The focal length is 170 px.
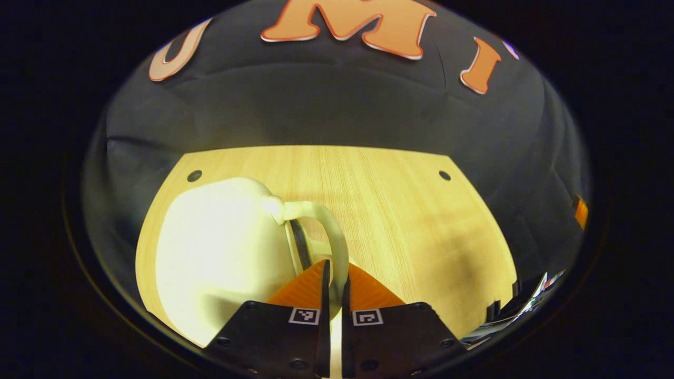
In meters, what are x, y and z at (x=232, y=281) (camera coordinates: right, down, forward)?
(-0.091, 0.089, 0.107)

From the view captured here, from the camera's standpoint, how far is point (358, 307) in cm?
7.4

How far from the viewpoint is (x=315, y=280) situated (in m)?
0.10

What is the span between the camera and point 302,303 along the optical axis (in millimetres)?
75

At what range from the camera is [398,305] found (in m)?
0.07

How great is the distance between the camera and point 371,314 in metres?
0.06

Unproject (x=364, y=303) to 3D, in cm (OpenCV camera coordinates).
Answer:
(1.7, 7.4, 7.7)

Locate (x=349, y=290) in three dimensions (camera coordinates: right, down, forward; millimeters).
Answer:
(9, 74, 94)

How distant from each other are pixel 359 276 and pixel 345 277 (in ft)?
0.04

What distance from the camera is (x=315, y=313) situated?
0.06m

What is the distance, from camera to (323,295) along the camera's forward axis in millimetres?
85

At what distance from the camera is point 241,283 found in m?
0.11

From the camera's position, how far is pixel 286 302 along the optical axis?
75 millimetres
